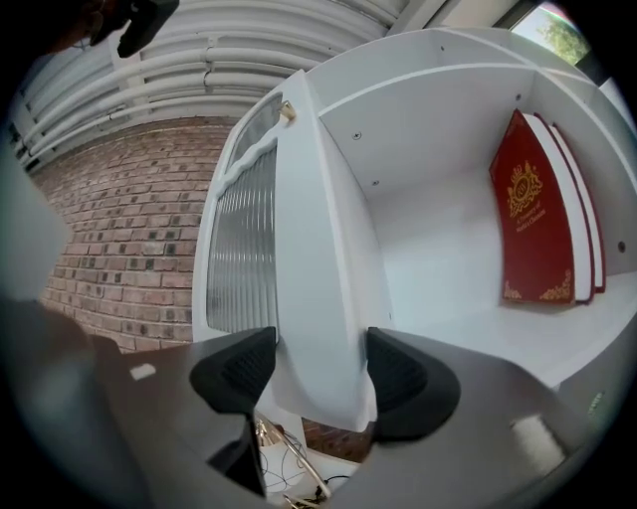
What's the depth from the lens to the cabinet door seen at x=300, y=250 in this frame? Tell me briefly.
The depth is 0.109m.

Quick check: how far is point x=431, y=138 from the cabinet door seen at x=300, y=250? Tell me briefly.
They're about 0.292m apart.

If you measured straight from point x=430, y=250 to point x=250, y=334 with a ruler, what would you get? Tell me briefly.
About 0.334m, straight-line.

